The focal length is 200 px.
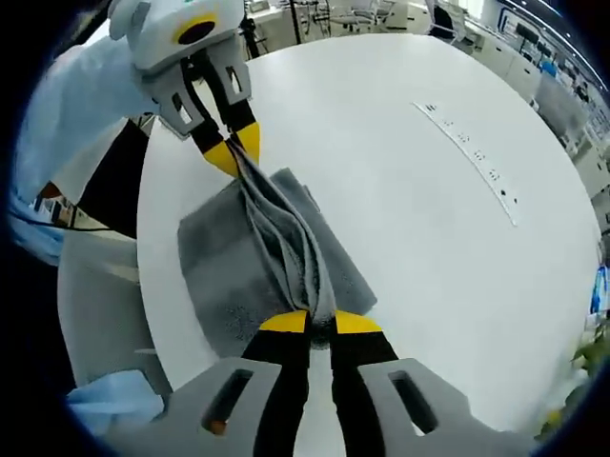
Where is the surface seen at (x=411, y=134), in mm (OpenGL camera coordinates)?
(149, 136, -263)

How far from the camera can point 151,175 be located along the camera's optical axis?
317mm

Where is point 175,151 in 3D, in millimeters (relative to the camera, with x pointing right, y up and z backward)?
(-284, 147, -326)

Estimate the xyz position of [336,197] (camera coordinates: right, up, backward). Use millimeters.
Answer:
(27, 30, -237)

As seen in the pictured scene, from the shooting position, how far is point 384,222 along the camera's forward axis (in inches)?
8.62

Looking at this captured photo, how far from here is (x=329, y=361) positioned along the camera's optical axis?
171 mm

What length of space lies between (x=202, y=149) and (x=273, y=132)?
18.5 cm

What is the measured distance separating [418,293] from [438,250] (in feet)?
0.180

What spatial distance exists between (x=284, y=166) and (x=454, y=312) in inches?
11.09

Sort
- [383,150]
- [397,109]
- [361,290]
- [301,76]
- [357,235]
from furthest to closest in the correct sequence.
[301,76] → [397,109] → [383,150] → [357,235] → [361,290]

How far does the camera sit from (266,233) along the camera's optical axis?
156mm

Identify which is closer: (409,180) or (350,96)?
(409,180)

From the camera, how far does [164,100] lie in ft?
0.312

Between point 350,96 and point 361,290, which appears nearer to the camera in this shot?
point 361,290

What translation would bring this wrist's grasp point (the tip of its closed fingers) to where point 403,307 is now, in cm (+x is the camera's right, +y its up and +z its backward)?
(8.2, -3.2, -5.5)

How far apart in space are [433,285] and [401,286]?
0.038 metres

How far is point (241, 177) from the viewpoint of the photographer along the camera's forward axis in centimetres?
16.5

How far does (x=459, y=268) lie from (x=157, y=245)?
1.389 feet

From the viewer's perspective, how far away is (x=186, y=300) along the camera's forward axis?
8.36 inches

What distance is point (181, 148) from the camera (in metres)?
0.326

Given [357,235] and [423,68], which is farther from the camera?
[423,68]

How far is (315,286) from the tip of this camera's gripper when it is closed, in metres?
0.024

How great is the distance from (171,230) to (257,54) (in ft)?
2.612

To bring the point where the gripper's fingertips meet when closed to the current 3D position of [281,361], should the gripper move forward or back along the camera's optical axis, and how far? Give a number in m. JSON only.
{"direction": "back", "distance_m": 0.066}

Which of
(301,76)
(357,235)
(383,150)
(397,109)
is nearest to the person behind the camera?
(357,235)

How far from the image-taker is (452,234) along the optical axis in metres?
0.201

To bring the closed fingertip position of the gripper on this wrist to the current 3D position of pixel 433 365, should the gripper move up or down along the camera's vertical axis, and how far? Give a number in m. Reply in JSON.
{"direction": "down", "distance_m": 0.101}
